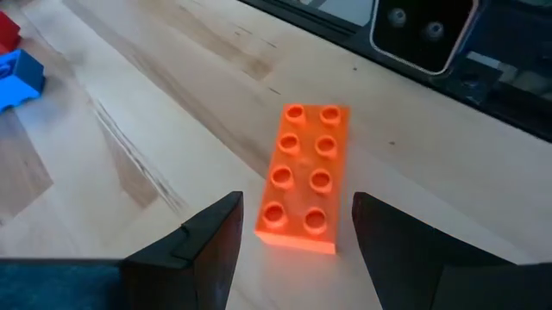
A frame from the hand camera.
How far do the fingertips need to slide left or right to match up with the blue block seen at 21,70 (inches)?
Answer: left by 8.0
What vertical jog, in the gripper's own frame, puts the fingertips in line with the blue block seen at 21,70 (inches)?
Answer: up by 1.8
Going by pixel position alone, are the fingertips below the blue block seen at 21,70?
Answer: Yes.
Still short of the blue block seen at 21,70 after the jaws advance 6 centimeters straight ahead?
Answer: Yes.
